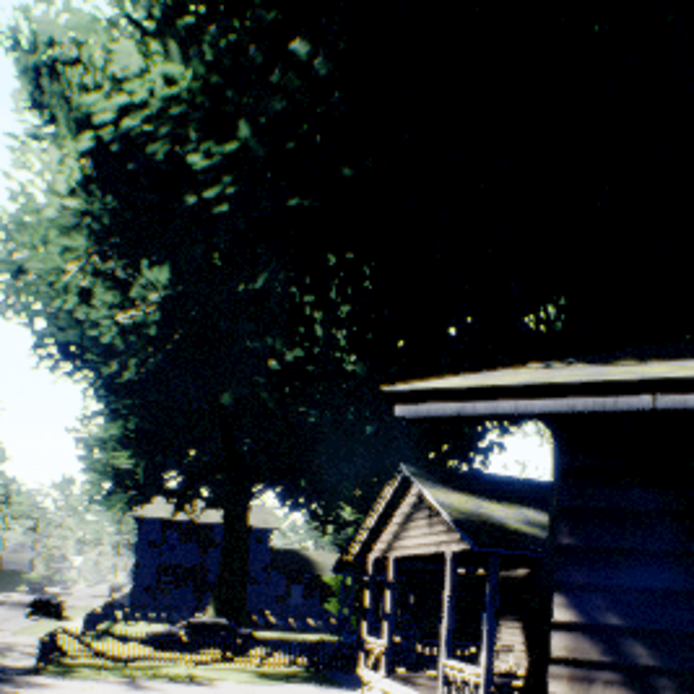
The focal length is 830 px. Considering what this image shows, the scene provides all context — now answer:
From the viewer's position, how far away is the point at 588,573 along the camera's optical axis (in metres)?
4.77

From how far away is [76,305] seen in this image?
18.4m

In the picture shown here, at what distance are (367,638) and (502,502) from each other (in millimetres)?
8329

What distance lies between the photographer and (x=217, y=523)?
66.4 m

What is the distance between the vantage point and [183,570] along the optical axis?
66073 mm

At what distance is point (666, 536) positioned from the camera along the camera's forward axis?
4.58 metres

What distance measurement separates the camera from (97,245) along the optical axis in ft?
48.8

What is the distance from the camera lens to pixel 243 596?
50298mm

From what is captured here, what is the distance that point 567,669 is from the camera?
15.2 ft

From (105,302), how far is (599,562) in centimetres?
1205

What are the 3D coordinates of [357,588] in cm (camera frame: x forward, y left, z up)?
(6222, -81, -1872)

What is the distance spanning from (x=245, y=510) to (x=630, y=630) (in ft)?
159

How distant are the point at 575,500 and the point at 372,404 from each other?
10594 mm

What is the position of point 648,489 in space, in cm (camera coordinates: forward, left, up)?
(473, -181, -86)

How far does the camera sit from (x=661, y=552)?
15.0 ft

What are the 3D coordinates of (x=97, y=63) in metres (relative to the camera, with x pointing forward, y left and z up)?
(15.16, 3.77, 4.23)
